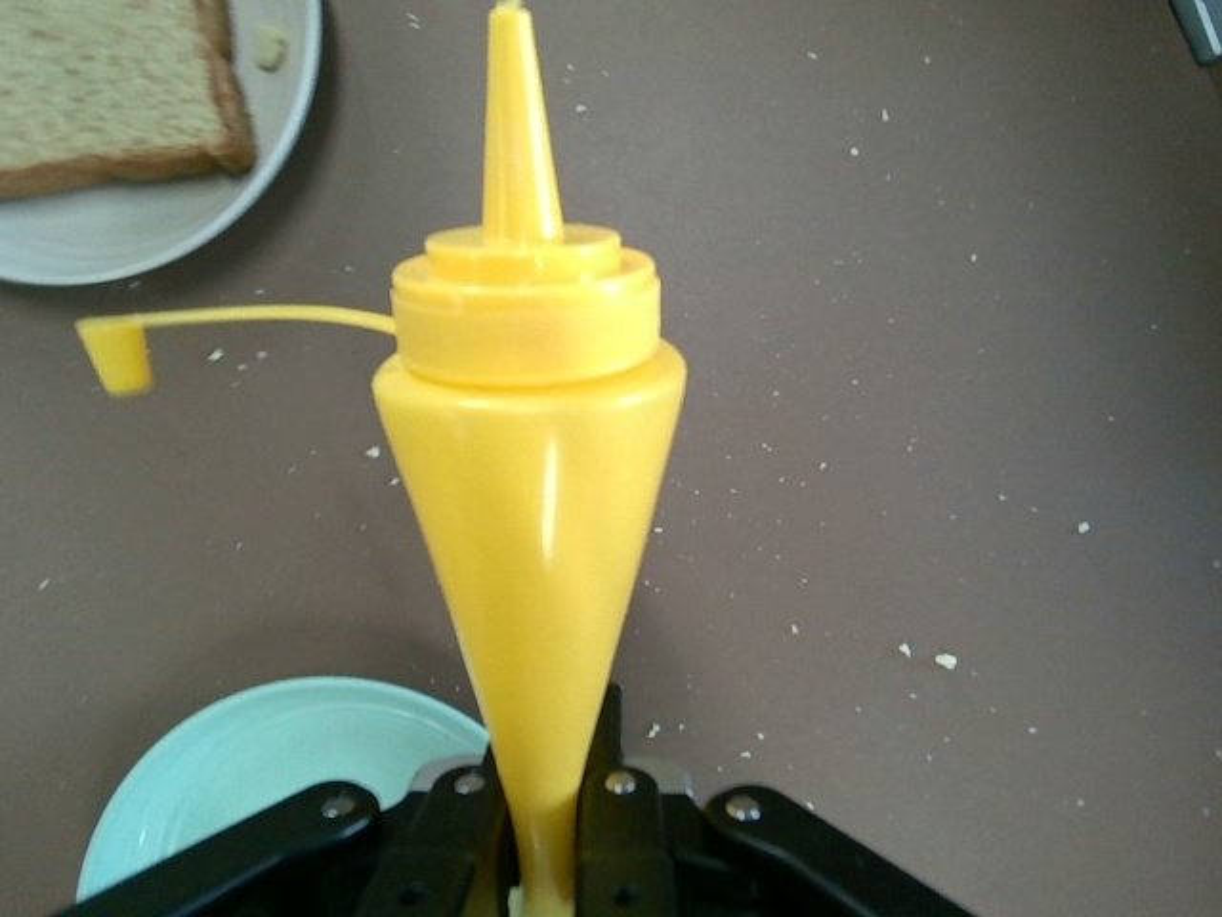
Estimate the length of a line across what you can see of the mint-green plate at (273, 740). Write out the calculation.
Real size ~ 13.7 cm
Opposite edges: (103, 812), (449, 708)
Size in pixels = sqrt((449 - 103)**2 + (812 - 708)**2) = 361 px
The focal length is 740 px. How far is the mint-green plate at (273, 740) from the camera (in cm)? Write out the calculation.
Depth = focal length * real size / size in pixels = 740 * 13.7 / 361 = 28.1 cm
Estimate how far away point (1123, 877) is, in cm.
30.3
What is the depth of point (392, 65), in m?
0.295
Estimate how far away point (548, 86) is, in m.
0.295
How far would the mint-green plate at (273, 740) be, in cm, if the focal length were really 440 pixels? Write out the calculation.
Depth = focal length * real size / size in pixels = 440 * 13.7 / 361 = 16.7 cm
